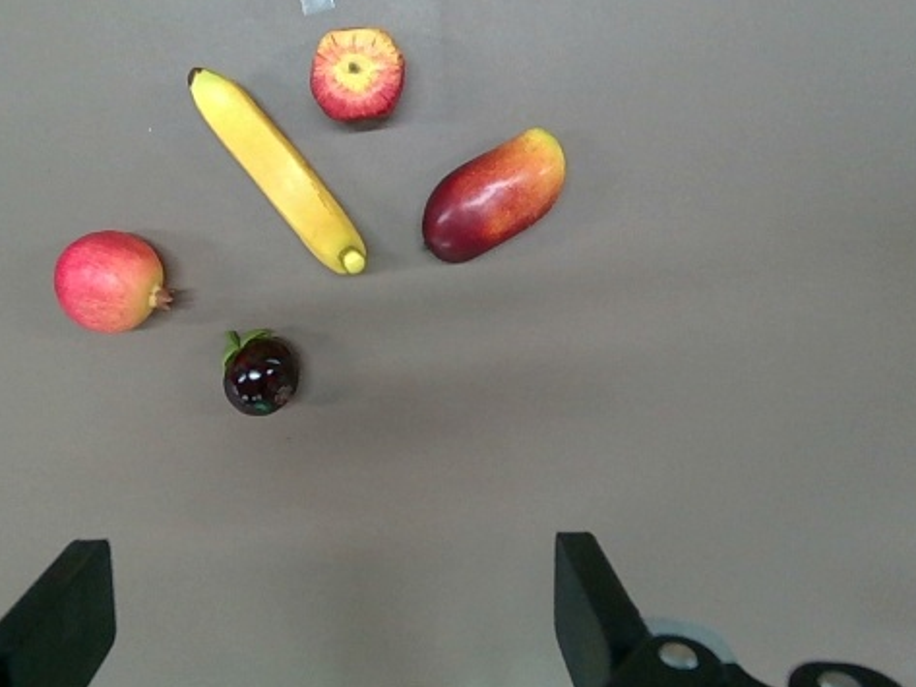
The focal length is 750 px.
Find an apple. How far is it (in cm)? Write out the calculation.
Pixel: (361, 62)
Edges: (310, 75), (403, 75)
Apparent size = 403 - 310 = 93 px
Real size ~ 6.4 cm
Distance = focal length * real size / apparent size = 750 * 6.4 / 93 = 51.6 cm
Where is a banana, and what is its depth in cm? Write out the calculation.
Pixel: (235, 117)
Edges: (195, 68), (361, 271)
Apparent size = sqrt((361 - 195)**2 + (271 - 68)**2) = 262 px
Real size ~ 19.1 cm
Distance = focal length * real size / apparent size = 750 * 19.1 / 262 = 54.7 cm
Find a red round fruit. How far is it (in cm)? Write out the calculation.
Pixel: (111, 275)
Edges: (61, 305), (158, 257)
Apparent size = sqrt((158 - 61)**2 + (305 - 257)**2) = 108 px
Real size ~ 7.7 cm
Distance = focal length * real size / apparent size = 750 * 7.7 / 108 = 53.5 cm
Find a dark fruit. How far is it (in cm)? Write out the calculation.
Pixel: (260, 362)
Edges: (261, 329), (261, 415)
Apparent size = 415 - 329 = 86 px
Real size ~ 6.6 cm
Distance = focal length * real size / apparent size = 750 * 6.6 / 86 = 57.6 cm
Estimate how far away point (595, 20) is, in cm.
56.1
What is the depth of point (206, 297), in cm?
61.2
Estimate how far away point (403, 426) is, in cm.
62.8
